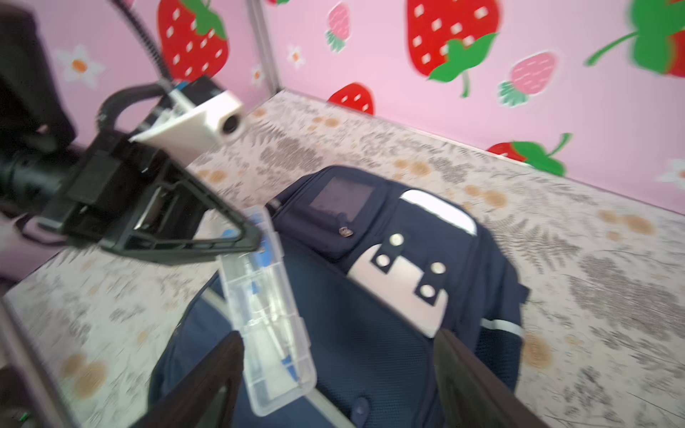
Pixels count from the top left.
if the gripper shifts left, is it moving toward the bag at column 396, row 268? Format: JSON
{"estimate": false}
Answer left or right: which side of the white snap button at column 426, row 290 is the hand on in the photo? Format: JSON
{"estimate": "left"}
